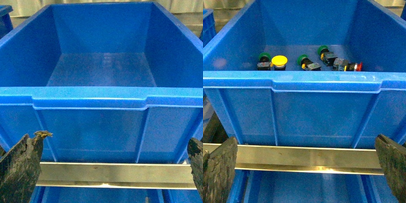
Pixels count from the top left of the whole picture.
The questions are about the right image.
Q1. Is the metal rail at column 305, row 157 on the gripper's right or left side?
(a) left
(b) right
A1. (b) right

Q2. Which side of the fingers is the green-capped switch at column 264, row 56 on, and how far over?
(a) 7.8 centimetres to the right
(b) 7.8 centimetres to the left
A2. (b) 7.8 centimetres to the left

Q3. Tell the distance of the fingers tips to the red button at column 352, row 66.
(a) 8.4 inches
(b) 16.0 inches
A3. (b) 16.0 inches

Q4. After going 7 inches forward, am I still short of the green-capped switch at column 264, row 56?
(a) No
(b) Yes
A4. (b) Yes

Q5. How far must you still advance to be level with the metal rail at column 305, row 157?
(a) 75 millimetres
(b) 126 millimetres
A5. (b) 126 millimetres

